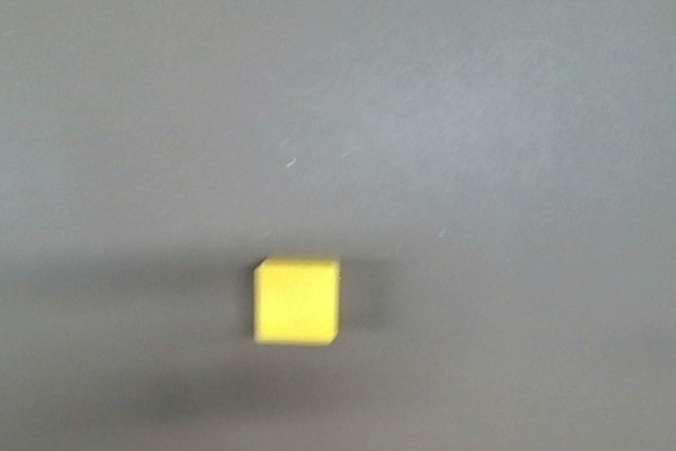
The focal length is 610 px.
the block camera depth = 375 mm
true width of the block = 51 mm
